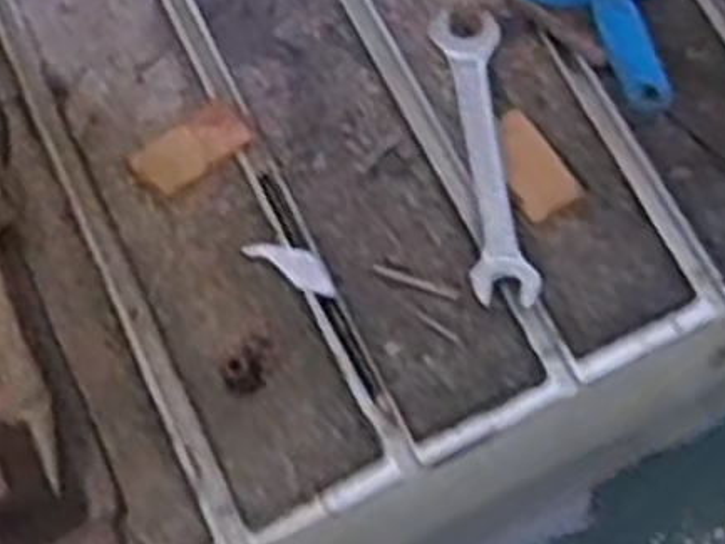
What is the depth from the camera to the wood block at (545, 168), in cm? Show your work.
Edge pixels: (502, 116), (567, 209)
True size parallel to the image plane ≈ 6.7 cm
Size in pixels = √((567 - 502)² + (209 - 116)²) = 113 px
Focal length ≈ 1260 px
Distance = focal length · true size / size in pixels = 1260 · 6.7 / 113 = 74.7 cm
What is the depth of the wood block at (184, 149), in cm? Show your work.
Edge pixels: (141, 183), (243, 116)
True size parallel to the image plane ≈ 7.3 cm
Size in pixels = √((243 - 141)² + (183 - 116)²) = 122 px
Distance = focal length · true size / size in pixels = 1260 · 7.3 / 122 = 75.4 cm
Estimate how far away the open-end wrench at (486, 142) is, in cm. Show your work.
Edge pixels: (444, 11), (492, 300)
True size parallel to the image plane ≈ 17.5 cm
Size in pixels = √((492 - 444)² + (300 - 11)²) = 293 px
Distance = focal length · true size / size in pixels = 1260 · 17.5 / 293 = 75.3 cm
